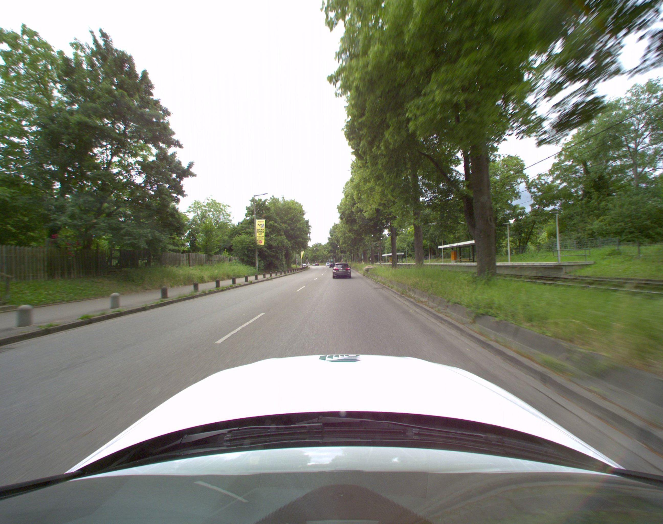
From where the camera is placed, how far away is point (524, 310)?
4726 millimetres

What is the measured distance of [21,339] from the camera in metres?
5.77

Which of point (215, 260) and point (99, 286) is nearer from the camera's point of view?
point (99, 286)

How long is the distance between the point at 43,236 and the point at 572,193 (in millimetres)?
50762

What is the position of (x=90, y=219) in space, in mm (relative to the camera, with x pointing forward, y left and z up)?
(12605, 12461, 2066)

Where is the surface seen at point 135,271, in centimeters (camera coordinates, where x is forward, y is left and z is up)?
(1548, 1254, -65)

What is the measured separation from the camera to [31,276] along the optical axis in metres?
10.9

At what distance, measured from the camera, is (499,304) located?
496 cm

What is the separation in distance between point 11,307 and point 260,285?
11.6 metres

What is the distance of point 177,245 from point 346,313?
19.7 metres

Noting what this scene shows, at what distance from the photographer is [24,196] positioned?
14846 millimetres

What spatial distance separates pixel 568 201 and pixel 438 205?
33.5m

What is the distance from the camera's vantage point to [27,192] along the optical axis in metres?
14.9

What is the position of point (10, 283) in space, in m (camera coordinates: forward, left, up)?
(9.90, 12.98, -0.89)

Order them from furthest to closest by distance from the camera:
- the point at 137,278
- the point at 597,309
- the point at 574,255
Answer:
the point at 574,255, the point at 137,278, the point at 597,309

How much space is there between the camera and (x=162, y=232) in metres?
17.4

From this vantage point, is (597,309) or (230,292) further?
(230,292)

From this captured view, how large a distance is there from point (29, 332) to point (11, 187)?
43.9 ft

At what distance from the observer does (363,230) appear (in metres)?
26.5

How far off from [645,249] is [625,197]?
31.0ft

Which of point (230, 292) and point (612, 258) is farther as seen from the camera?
point (612, 258)

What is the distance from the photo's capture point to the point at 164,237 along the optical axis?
49.0 ft

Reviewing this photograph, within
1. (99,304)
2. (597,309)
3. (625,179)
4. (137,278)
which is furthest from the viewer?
(625,179)
